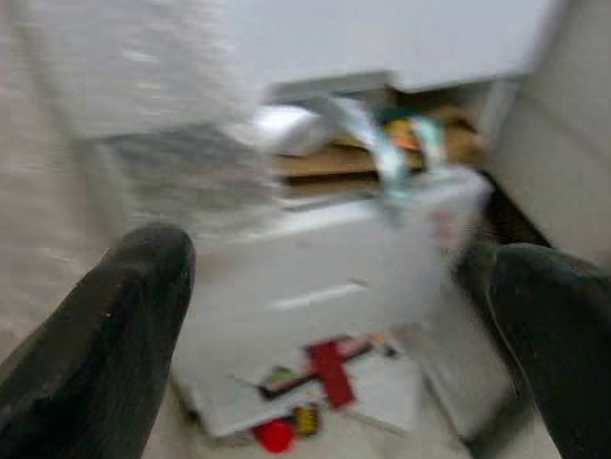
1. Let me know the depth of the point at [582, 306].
7 centimetres.
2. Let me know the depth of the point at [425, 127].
47 centimetres.
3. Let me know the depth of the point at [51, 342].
6 centimetres.
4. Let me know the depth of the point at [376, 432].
83 centimetres.
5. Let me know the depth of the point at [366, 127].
43 centimetres.
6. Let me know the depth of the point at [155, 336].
8 centimetres.
